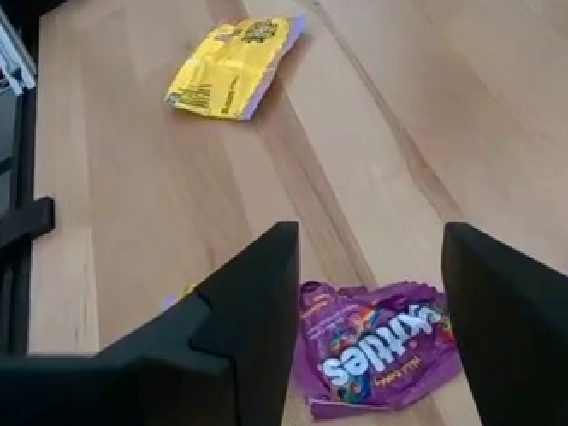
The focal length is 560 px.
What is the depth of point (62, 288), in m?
0.312
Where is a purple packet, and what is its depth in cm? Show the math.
Location: (375, 355)
Edges: (376, 289), (376, 411)
Size in pixels = 411 - 289 = 122 px
Actual size ≈ 4.5 cm
Distance from the camera = focal length × actual size / size in pixels = 560 × 4.5 / 122 = 20.7 cm
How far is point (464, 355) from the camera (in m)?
0.094
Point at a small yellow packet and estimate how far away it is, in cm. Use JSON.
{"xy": [226, 74], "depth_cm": 34.8}
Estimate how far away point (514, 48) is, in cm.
29.1
